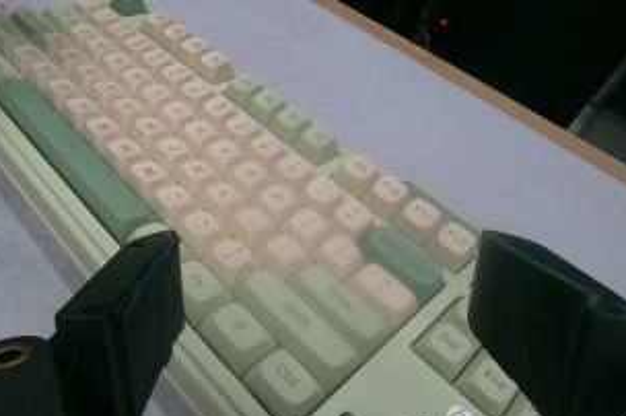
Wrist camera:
Prompt: With the camera turned upside down around its lens axis, which side of the Ctrl key at (281, 386) would the green space bar at (101, 190) be on, right or left?
Response: Right

Prompt: On a slide of this picture viewed from its reverse side, which way from the Ctrl key at (281, 386) is the green space bar at (101, 190), right or left?
Response: Right

Prompt: Suppose the image is rotated 180 degrees. Which of the Ctrl key at (281, 386) or the green space bar at (101, 190) would end up nearer the bottom edge?
Response: The green space bar

